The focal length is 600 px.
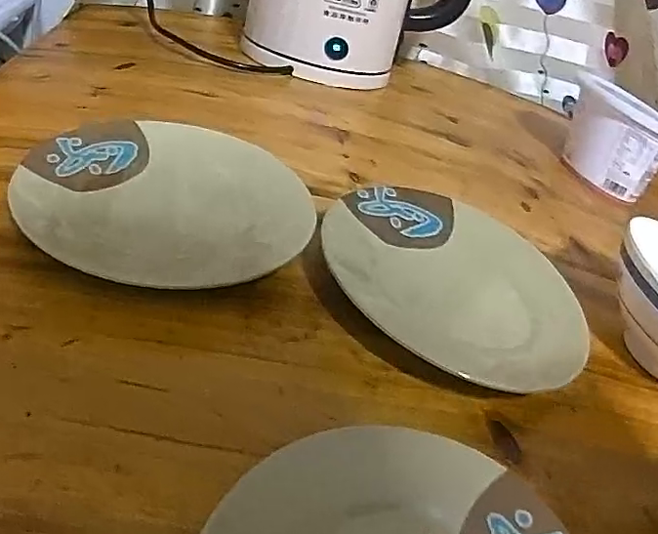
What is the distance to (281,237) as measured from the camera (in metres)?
0.283

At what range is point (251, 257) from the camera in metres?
0.269

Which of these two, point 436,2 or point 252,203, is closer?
point 252,203

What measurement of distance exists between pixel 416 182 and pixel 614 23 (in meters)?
0.528

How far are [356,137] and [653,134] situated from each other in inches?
11.16

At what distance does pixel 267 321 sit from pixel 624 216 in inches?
15.87

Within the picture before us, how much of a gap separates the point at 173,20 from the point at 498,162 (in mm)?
364

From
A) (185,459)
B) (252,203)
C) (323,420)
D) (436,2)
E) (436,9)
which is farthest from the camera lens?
(436,2)

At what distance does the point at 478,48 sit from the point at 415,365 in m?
0.558

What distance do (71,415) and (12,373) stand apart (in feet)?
0.102

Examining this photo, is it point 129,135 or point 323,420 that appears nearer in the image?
point 323,420

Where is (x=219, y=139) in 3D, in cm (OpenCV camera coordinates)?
(-6.1, -7.5, 34.2)

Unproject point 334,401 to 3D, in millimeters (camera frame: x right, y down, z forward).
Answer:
(3, 52, 233)

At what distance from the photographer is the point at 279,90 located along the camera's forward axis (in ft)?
1.579

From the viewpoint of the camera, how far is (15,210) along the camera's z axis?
242mm

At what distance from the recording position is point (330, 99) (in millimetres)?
497

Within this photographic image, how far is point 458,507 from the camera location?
20.1 cm

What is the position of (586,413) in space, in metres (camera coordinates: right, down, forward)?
(0.133, 0.065, 0.277)

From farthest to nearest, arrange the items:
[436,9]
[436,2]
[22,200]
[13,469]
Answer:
[436,2] → [436,9] → [22,200] → [13,469]

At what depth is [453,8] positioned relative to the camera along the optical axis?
0.554 meters

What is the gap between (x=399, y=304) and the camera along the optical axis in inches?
10.92

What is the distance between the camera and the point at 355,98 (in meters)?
0.514

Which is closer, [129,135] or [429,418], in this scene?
[429,418]
